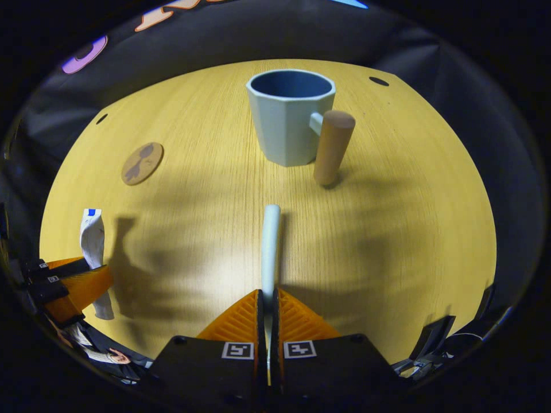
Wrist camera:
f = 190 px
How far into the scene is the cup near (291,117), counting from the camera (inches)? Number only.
5.3
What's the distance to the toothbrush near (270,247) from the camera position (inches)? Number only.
5.5
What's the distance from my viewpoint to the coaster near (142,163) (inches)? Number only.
8.7
